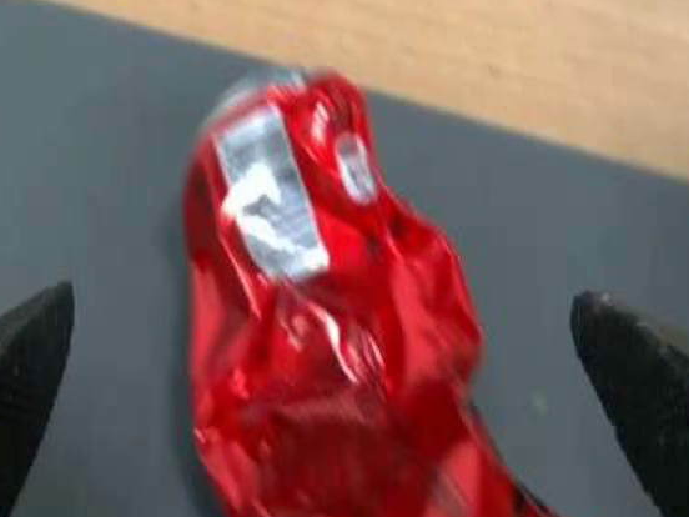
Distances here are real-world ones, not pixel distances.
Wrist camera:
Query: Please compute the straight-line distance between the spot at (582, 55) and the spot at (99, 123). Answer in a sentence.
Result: The actual distance between the spot at (582, 55) and the spot at (99, 123) is close to 195 millimetres.
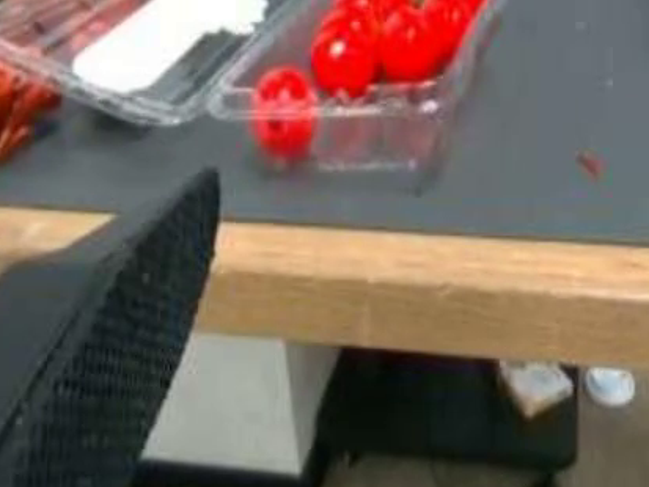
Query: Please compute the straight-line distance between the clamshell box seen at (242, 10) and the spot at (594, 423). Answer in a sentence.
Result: The actual distance between the clamshell box seen at (242, 10) and the spot at (594, 423) is close to 1049 millimetres.
